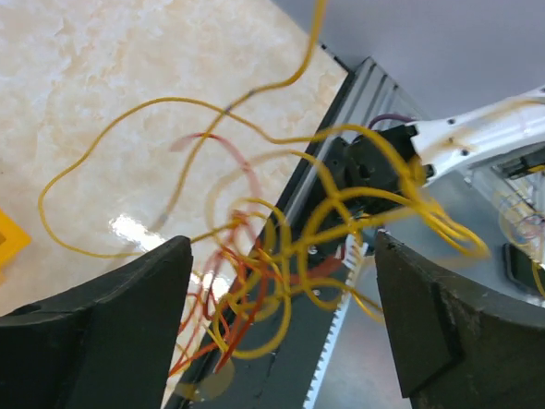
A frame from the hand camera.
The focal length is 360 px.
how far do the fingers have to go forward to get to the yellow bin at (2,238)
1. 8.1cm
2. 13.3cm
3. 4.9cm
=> 3
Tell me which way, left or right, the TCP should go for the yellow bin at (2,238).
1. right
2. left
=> 2
